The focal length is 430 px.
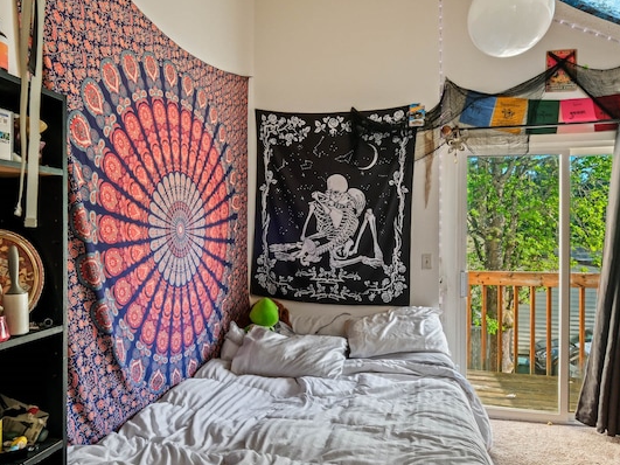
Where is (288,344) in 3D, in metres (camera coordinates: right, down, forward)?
(-0.12, 0.63, 2.41)

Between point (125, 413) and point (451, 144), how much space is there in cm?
239

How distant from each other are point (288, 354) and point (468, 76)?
2175mm

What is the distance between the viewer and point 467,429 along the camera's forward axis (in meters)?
1.61

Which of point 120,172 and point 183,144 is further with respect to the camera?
point 183,144

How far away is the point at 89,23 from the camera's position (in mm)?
1583

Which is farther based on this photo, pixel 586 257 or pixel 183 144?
pixel 586 257

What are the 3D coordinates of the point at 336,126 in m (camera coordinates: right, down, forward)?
(0.18, -0.72, 2.98)

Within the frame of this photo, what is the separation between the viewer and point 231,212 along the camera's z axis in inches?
110

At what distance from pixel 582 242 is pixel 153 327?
8.99 feet

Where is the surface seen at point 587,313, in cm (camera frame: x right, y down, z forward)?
(195, 57, 300)

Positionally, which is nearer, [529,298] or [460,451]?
[460,451]

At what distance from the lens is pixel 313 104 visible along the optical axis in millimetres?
3069

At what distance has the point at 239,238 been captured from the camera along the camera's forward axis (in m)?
2.90

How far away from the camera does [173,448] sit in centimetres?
148

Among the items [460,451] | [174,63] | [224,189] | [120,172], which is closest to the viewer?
[460,451]

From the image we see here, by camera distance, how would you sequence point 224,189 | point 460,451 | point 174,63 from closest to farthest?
point 460,451, point 174,63, point 224,189

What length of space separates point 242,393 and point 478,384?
6.31ft

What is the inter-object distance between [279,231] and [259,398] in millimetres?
1284

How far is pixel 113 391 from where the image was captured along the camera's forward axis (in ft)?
5.41

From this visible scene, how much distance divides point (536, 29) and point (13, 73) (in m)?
2.11

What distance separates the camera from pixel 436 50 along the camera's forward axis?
9.61 ft
